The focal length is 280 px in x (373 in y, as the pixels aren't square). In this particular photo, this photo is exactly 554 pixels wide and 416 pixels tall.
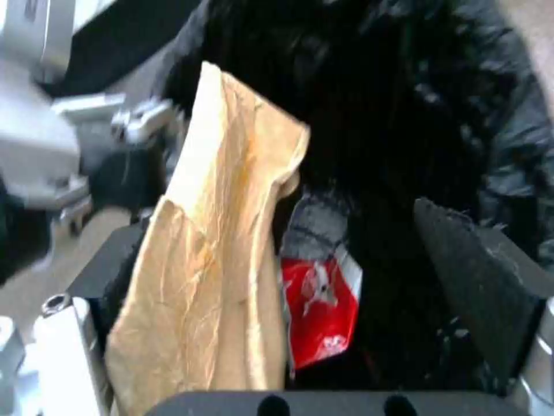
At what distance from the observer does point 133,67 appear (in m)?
0.53

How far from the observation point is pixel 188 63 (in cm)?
19.7

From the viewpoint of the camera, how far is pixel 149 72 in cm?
56.0

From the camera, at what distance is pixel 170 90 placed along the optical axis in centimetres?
18.8

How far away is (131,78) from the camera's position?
0.54 metres

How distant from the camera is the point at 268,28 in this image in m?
0.24

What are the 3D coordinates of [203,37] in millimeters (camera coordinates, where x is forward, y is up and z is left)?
(202, 93, 54)

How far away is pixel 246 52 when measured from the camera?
242mm

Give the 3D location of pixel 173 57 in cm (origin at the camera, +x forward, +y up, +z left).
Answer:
(19.3, 7.9, 7.2)

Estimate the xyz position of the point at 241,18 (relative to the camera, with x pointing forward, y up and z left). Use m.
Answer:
(0.226, 0.115, 0.029)

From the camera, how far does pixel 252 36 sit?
23.9 centimetres

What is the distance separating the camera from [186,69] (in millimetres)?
196
